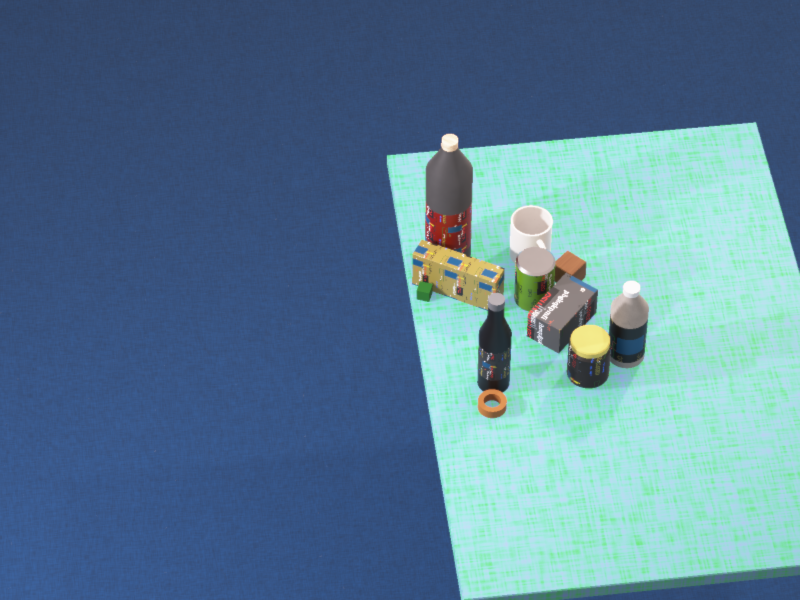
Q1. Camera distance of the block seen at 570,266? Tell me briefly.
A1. Roughly 552 centimeters.

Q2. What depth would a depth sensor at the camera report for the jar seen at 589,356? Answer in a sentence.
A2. That's 531 centimeters.

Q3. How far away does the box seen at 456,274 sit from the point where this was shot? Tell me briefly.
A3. About 547 centimeters.

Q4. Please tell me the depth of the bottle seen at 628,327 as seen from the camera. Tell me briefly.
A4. Somewhere near 532 centimeters.

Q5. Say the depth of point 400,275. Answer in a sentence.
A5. Its depth is about 661 centimeters.

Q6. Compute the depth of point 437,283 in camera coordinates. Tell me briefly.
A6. About 551 centimeters.

